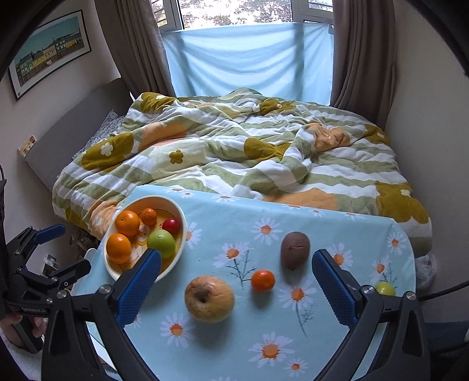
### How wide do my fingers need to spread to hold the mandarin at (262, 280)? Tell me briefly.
The span of the mandarin at (262, 280) from edge to edge is 3.7 cm.

